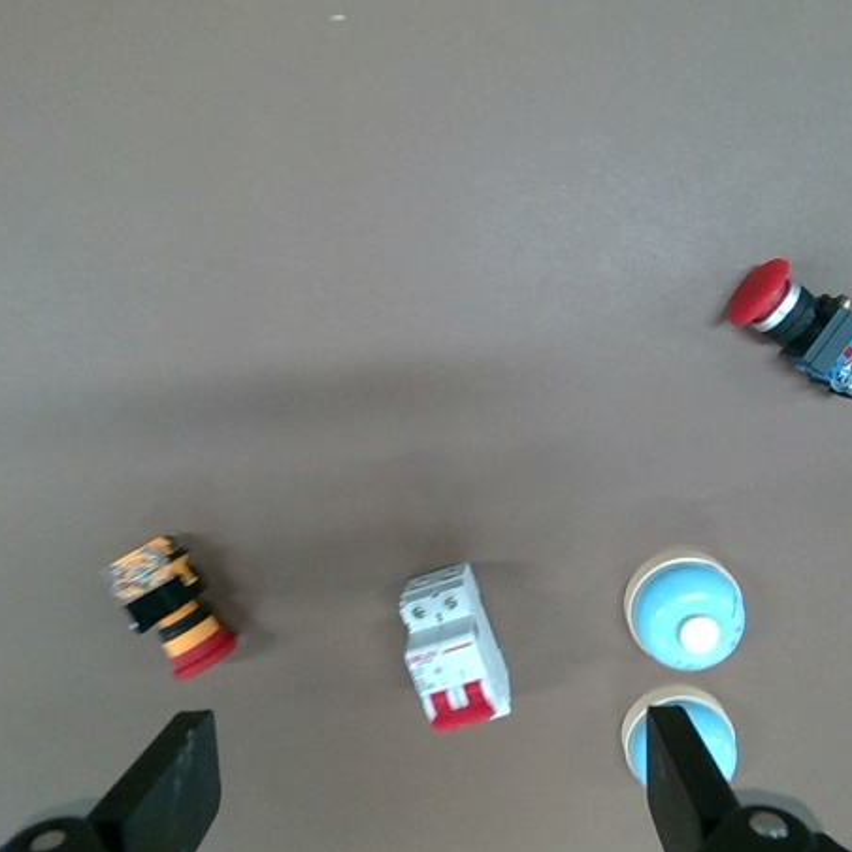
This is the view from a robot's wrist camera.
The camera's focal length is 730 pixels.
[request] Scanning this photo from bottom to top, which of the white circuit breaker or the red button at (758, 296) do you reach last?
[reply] The red button.
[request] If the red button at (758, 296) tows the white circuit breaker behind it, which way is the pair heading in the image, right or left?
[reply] Right.
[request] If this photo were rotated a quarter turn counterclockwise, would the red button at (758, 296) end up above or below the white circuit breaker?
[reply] Above.
